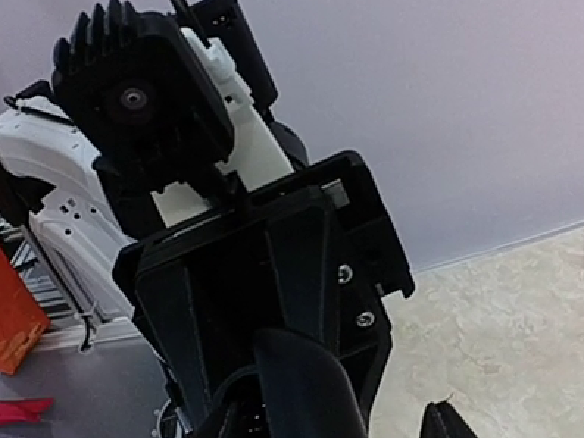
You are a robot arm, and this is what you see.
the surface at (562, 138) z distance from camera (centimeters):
61.1
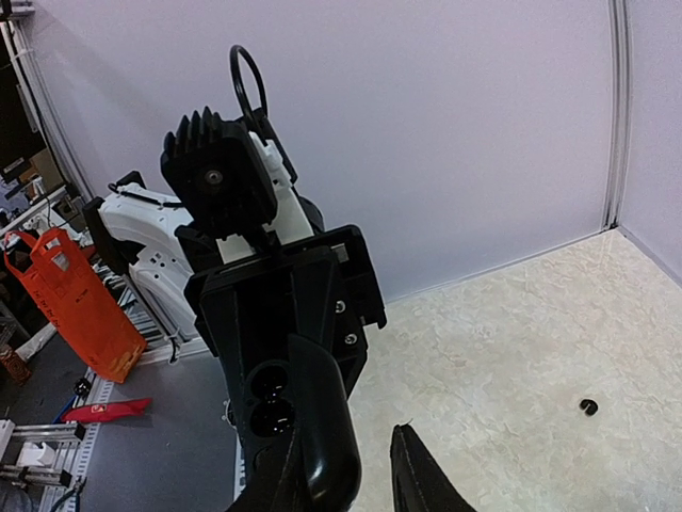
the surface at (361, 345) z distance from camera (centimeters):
17.8
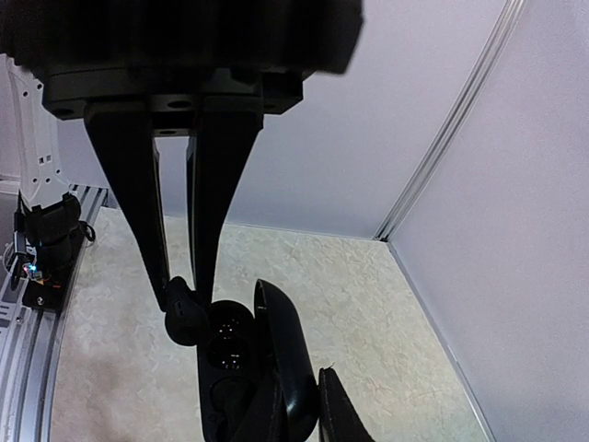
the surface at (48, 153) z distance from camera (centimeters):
29.6
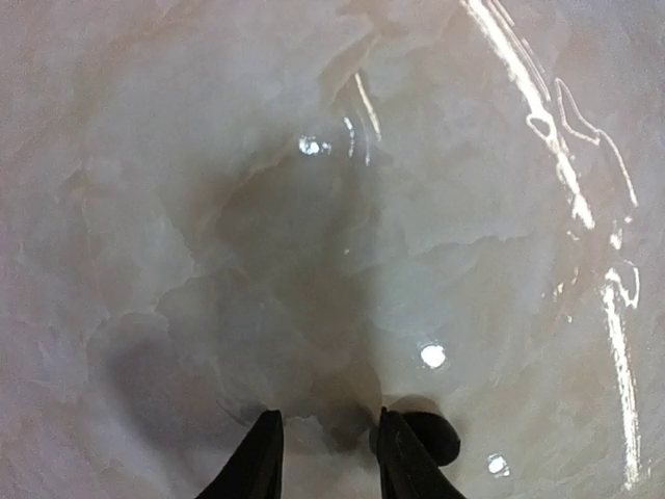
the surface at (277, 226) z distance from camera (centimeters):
8.8
